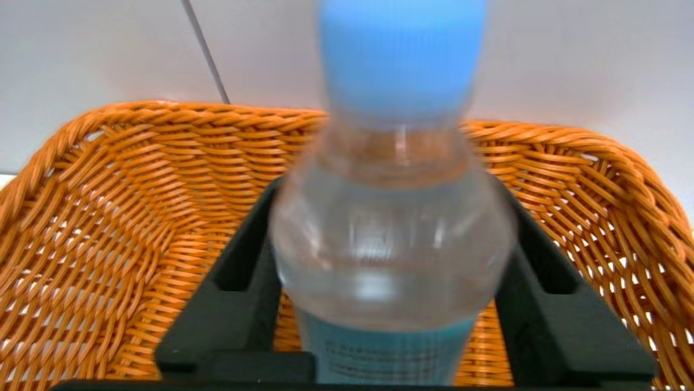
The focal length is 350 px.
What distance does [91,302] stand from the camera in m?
0.183

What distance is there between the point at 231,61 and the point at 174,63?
0.102 ft

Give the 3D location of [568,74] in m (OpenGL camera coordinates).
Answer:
(0.096, 0.054, -0.154)

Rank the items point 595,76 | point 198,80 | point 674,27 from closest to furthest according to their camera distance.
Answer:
point 674,27 < point 595,76 < point 198,80

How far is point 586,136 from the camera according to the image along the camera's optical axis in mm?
171

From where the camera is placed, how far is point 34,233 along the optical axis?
0.534 feet

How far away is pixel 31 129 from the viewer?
0.781ft

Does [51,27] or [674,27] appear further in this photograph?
[51,27]

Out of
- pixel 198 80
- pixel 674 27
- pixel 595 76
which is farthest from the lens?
pixel 198 80

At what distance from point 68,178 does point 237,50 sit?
109 millimetres

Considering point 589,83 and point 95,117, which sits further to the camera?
point 95,117

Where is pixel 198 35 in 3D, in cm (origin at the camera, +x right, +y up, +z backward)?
(-6.9, 7.4, -15.9)

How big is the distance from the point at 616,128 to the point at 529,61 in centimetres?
6.6

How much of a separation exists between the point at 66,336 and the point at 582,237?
0.262 metres

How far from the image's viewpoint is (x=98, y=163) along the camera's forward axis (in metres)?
0.189

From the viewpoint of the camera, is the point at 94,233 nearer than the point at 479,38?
No

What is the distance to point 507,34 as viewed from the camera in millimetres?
142

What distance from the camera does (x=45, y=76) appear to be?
19.4 centimetres

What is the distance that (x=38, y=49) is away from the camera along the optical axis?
0.179m

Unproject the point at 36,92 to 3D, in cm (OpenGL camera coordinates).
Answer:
(-18.6, 6.2, -20.6)

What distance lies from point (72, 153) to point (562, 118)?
25.0cm

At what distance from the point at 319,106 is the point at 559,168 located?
0.413 feet

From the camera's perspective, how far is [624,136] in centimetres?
17.9
